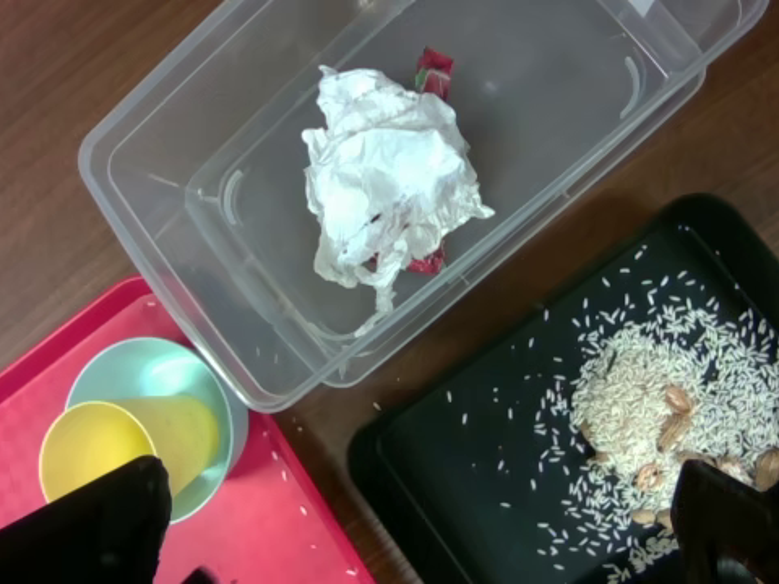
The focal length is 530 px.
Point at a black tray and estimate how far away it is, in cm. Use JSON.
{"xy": [434, 485], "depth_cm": 34.9}
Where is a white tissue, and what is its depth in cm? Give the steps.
Position in the image: (390, 172)
Endpoints: (312, 212), (467, 153)
Apparent size = √((467 − 312)² + (212 − 153)²) = 166 px
Actual size ≈ 10.1 cm
Distance = focal length × actual size / apparent size = 530 × 10.1 / 166 = 32.2 cm
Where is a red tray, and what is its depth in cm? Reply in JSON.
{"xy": [265, 536], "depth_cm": 36.5}
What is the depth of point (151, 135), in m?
0.30
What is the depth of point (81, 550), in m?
0.07
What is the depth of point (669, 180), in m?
0.34
